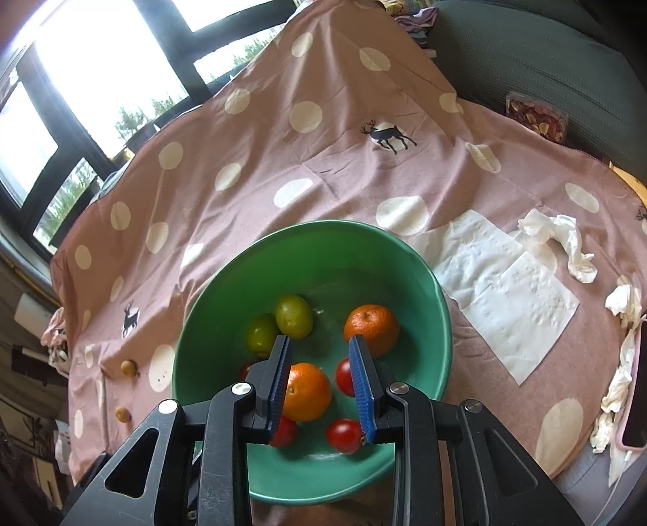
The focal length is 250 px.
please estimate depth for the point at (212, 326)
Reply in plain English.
The point at (212, 326) has a depth from the camera of 208 mm.

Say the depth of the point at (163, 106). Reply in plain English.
Looking through the camera, the point at (163, 106) is about 798 mm away.

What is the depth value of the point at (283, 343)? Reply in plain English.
From the viewpoint of this photo, the point at (283, 343) is 109 mm away.

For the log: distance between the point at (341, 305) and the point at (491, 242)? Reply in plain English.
As the crow flies, the point at (341, 305) to the point at (491, 242) is 170 mm.

